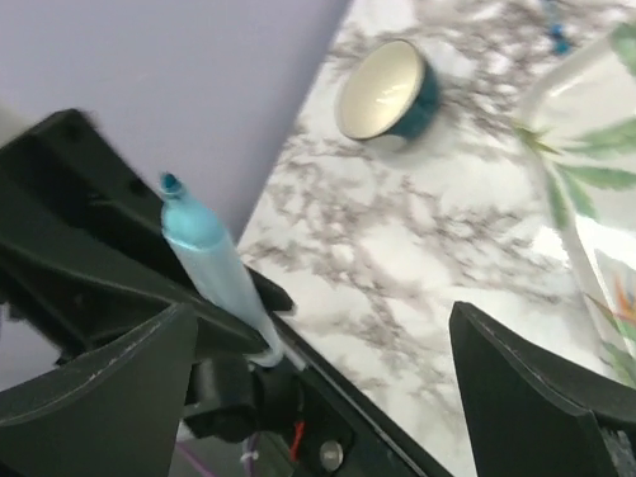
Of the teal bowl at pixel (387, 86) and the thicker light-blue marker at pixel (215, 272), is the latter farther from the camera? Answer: No.
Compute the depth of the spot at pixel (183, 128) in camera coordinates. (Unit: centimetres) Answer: 68.1 cm.
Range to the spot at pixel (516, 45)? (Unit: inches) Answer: 19.2 in.
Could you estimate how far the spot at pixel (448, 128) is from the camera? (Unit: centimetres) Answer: 52.0 cm.
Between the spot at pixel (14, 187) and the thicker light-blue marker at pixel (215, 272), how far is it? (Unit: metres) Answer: 0.085 m.
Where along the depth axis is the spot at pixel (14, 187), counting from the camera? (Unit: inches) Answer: 7.4 in.
